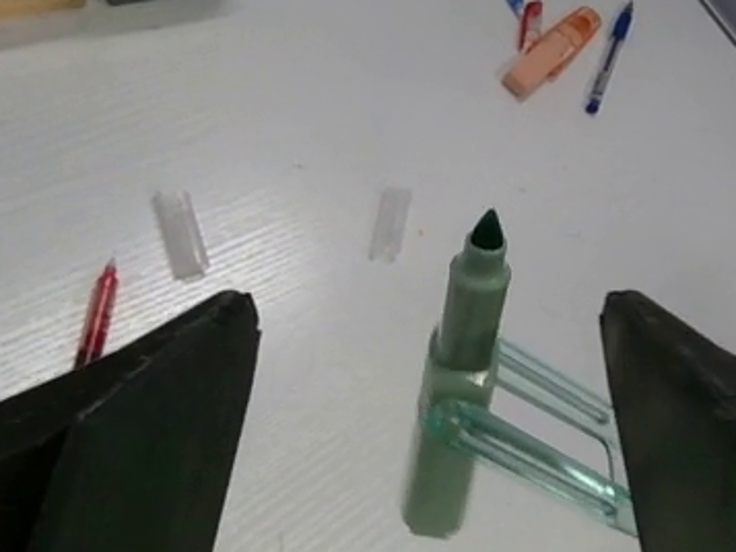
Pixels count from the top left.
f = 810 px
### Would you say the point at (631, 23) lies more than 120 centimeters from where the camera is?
No.

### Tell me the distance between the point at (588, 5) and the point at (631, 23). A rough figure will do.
Roughly 4 centimeters.

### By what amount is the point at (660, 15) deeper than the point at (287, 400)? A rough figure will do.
Roughly 24 centimeters.

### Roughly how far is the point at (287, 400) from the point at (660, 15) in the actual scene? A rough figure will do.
Roughly 45 centimeters.

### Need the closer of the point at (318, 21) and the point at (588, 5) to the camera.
The point at (318, 21).

